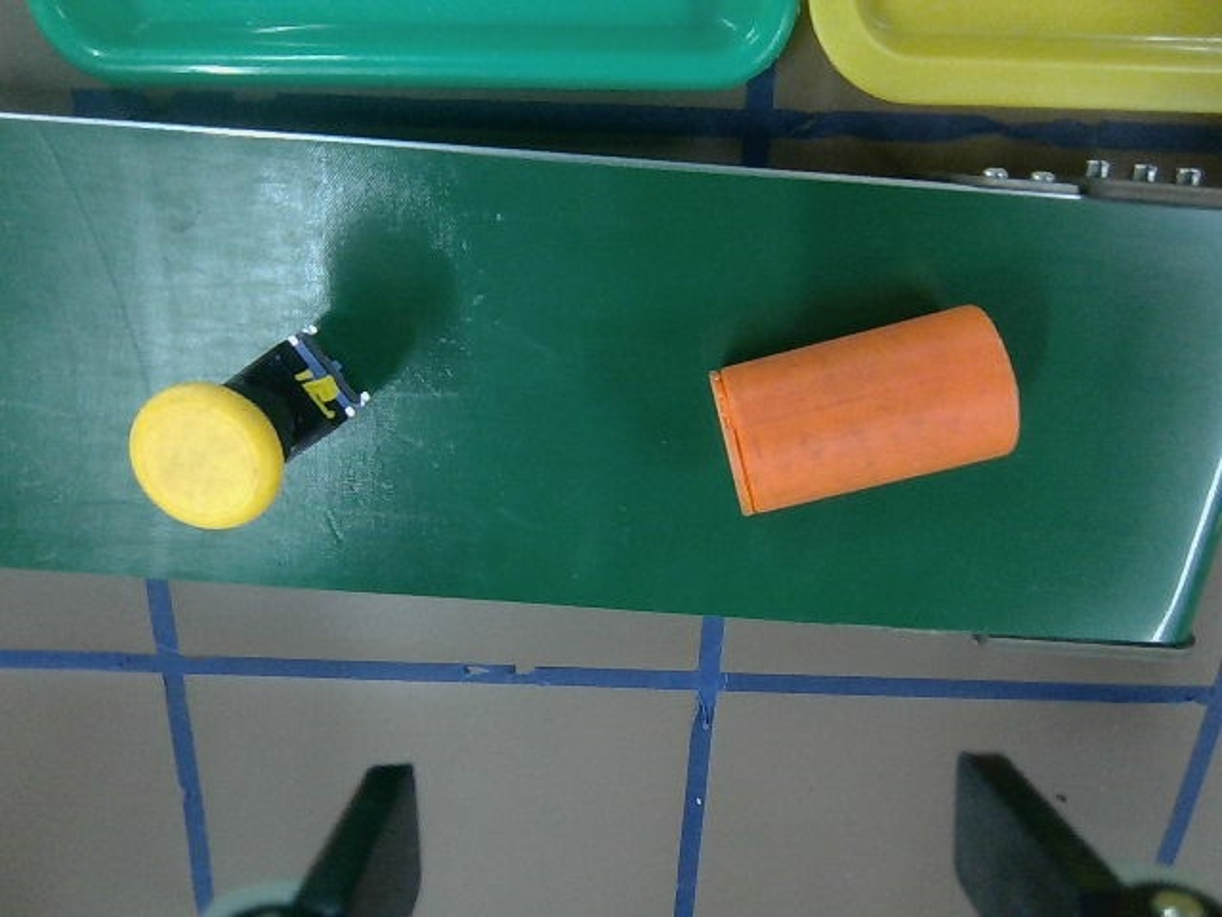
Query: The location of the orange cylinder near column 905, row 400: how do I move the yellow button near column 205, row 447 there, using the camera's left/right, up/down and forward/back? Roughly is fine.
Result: Right by 0.19 m, up by 0.01 m, forward by 0.03 m.
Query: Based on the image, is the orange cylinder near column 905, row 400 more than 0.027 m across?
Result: Yes.
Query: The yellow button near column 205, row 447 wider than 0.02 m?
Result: Yes.
